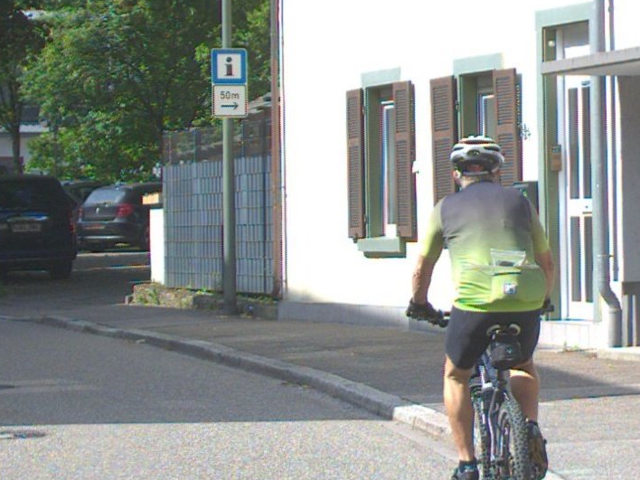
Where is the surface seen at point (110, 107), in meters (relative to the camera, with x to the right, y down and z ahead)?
(-4.51, -2.86, 67.17)

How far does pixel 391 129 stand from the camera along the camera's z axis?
105 ft

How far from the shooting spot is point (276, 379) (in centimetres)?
2550

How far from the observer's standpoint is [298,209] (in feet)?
118

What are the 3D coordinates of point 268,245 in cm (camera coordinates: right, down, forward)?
(-62, 7, 3735)

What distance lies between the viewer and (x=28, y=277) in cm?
4784

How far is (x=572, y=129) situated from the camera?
27054 mm

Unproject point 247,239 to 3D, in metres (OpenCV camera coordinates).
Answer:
(-0.90, -0.01, 38.37)

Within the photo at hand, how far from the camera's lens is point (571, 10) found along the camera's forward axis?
27.0 metres

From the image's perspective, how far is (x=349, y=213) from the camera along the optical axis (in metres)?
33.4

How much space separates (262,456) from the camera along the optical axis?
18248mm

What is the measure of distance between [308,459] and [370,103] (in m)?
14.9

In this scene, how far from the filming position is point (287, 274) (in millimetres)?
36379
